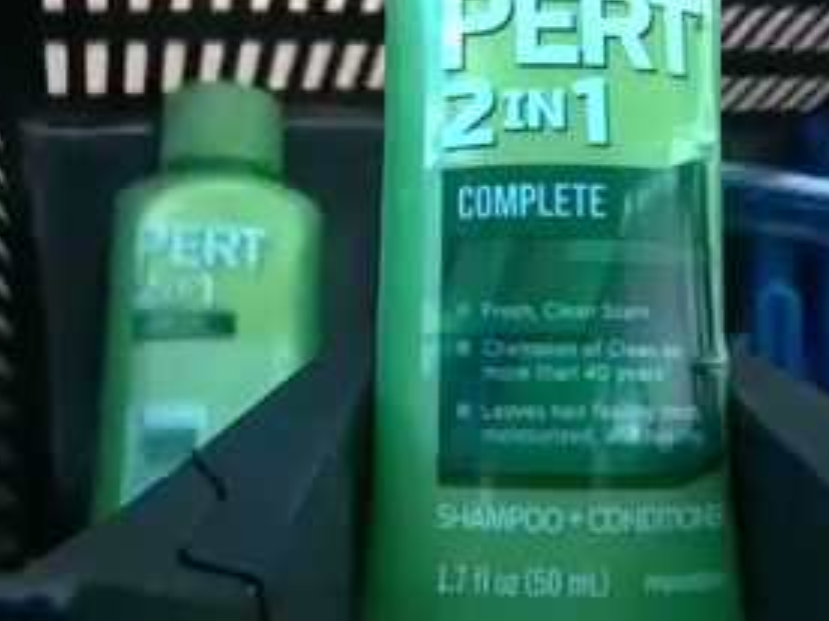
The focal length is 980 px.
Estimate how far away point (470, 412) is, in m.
0.085
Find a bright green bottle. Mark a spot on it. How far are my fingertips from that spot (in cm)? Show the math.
Where the fingertips would meet: at (531, 380), depth ≈ 11.0 cm
Bright green bottle: at (569, 175), depth ≈ 8.9 cm
Forward = object depth - fingertip depth = 8.9 - 11.0 = -2.1 cm
Right of the fingertips ≈ 0.2 cm
Down from the fingertips ≈ -2.2 cm
Straight-line distance = √(forward² + right² + down²) = √((-2.1)² + 0.2² + (-2.2)²) = 3.0 cm
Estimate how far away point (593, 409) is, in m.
0.084
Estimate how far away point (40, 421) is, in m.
0.170
